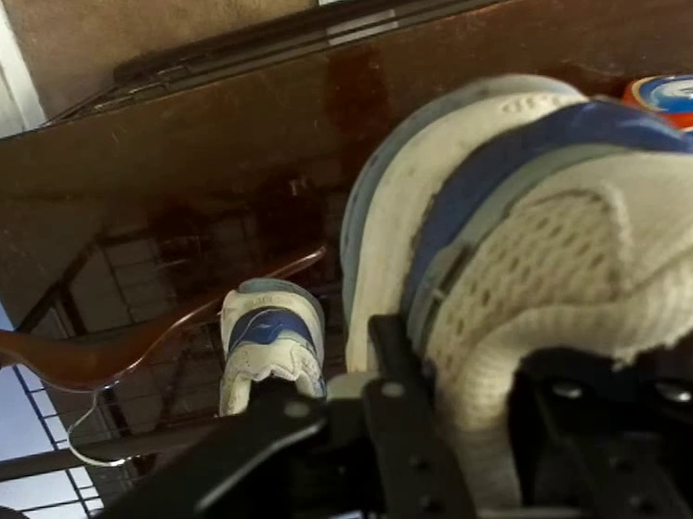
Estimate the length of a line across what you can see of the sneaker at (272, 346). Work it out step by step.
Actual size ≈ 7.7 cm
Endpoints: (224, 347), (322, 345)
Size in the image = √((322 - 224)² + (347 - 345)²) = 98 px
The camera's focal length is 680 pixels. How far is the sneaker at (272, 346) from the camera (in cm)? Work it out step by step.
Depth = focal length · actual size / size in the image = 680 · 7.7 / 98 = 53.4 cm
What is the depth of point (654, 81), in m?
0.624
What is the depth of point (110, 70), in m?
1.401
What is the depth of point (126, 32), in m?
1.366
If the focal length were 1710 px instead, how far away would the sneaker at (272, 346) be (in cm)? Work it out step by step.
Depth = focal length · actual size / size in the image = 1710 · 7.7 / 98 = 134.4 cm
